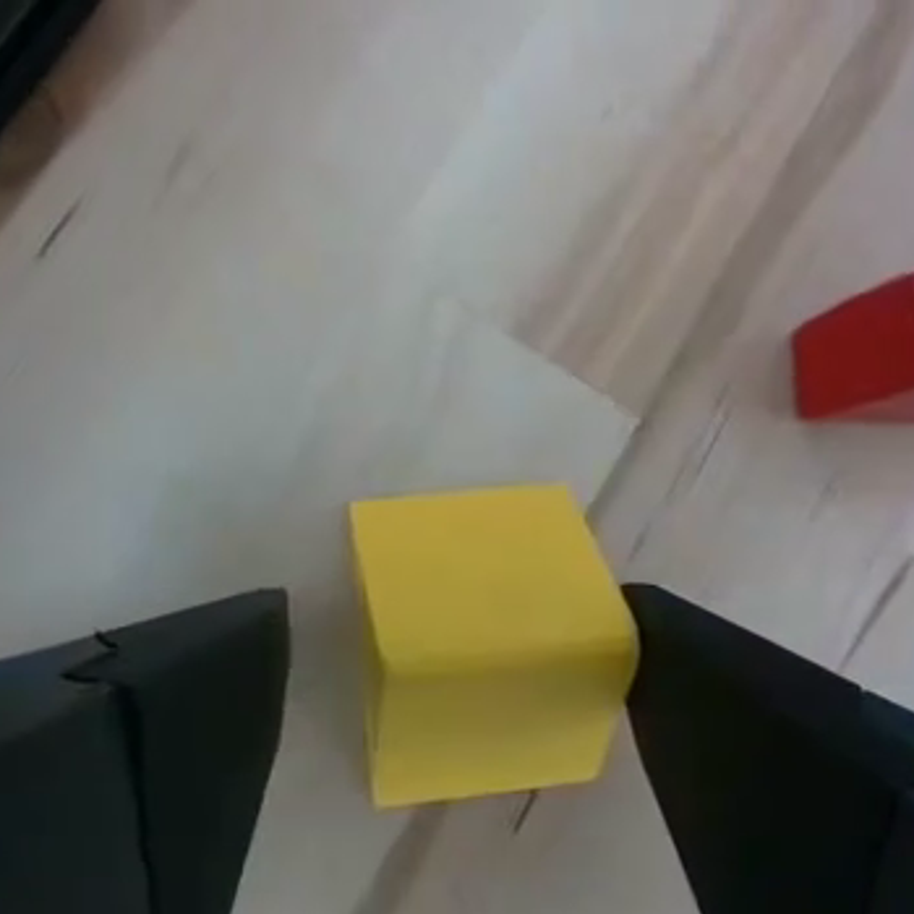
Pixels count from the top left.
Before I do anything, I need to know how wide the yellow cube near (487, 635) is. Give it in inches. Return JSON.
Answer: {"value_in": 1.2}
